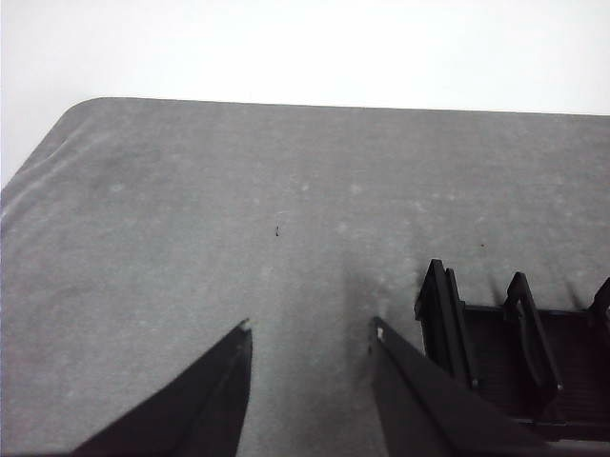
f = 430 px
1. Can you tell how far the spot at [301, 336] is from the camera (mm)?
Relative to the camera, the spot at [301, 336] sits at a depth of 412 mm.
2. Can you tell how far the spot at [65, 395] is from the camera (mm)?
Relative to the camera, the spot at [65, 395] sits at a depth of 368 mm.
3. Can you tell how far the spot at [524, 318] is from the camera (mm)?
Relative to the camera, the spot at [524, 318] sits at a depth of 392 mm.
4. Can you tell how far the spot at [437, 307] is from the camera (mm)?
Relative to the camera, the spot at [437, 307] sits at a depth of 361 mm.
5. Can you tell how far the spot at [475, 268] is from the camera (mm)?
Relative to the camera, the spot at [475, 268] sits at a depth of 475 mm.
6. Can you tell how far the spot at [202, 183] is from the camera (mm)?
Relative to the camera, the spot at [202, 183] sits at a depth of 567 mm.
